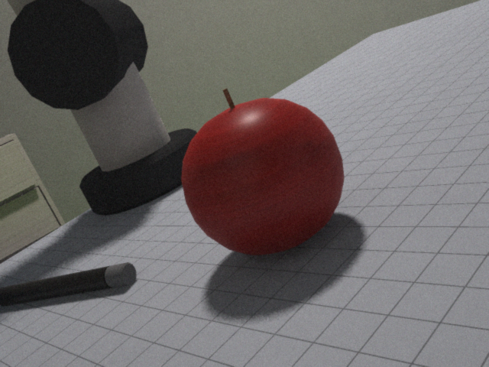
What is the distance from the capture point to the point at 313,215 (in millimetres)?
259

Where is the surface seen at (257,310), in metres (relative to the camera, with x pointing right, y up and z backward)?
(0.006, -0.056, -0.242)

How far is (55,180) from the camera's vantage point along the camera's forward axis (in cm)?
352.7

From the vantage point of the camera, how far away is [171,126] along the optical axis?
127.86 inches

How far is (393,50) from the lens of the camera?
69.4 centimetres

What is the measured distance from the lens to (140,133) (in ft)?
1.66

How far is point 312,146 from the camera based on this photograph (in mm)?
255

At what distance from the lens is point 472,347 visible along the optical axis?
0.17 metres

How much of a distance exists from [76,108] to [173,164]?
9.6cm

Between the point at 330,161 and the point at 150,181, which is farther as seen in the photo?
the point at 150,181

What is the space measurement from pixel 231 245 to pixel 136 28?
32.6 centimetres

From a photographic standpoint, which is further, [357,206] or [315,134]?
[357,206]

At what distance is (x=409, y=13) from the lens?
2.79m

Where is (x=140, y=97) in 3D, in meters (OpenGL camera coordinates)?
(-0.096, 0.079, -0.508)

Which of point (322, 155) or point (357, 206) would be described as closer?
point (322, 155)

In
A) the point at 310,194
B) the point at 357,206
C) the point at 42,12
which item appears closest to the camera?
the point at 310,194

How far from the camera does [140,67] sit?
0.56 meters

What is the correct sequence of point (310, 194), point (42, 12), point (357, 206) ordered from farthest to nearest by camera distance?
1. point (42, 12)
2. point (357, 206)
3. point (310, 194)

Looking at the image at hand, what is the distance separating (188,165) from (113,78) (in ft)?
0.76

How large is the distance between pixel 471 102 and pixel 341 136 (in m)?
0.10

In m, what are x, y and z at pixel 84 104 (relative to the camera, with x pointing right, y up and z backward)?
(-0.138, 0.068, -0.477)

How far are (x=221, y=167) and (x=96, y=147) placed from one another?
291 mm

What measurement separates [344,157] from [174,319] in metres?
0.18
